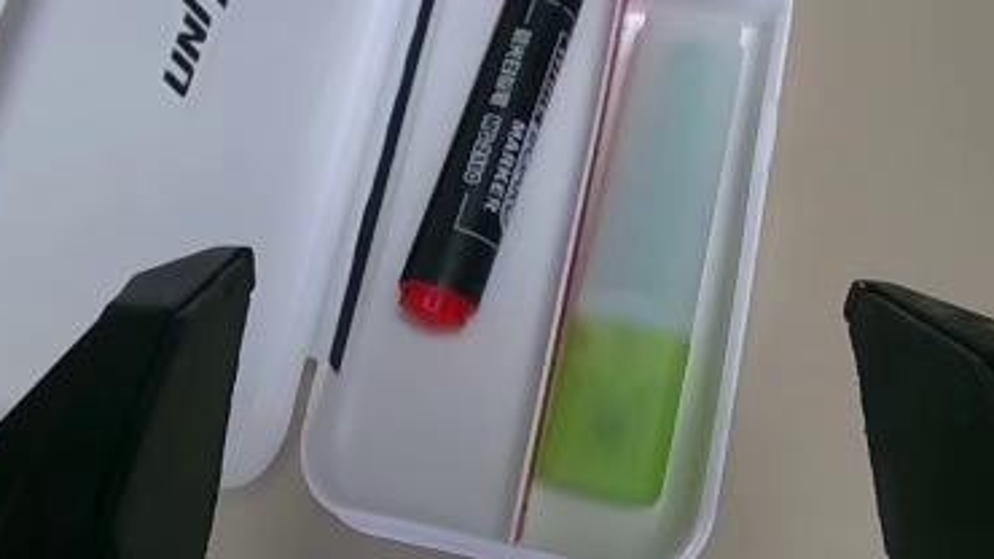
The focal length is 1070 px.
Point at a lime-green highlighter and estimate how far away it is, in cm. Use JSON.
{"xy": [621, 364], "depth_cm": 21.7}
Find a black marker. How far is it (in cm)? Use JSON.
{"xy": [466, 219], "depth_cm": 23.1}
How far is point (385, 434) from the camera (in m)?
0.229
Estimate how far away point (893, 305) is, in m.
0.109
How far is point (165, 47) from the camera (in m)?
0.210
